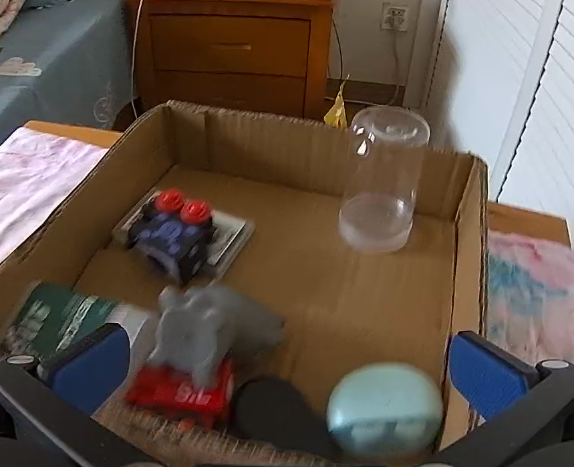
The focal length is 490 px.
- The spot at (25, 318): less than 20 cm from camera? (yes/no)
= No
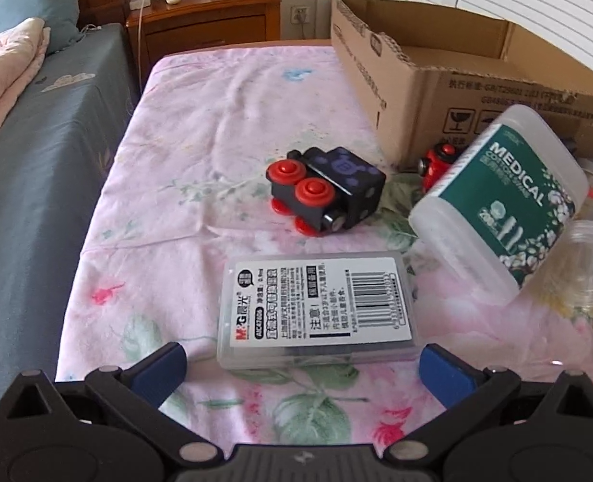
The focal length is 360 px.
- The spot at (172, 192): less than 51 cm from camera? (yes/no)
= Yes
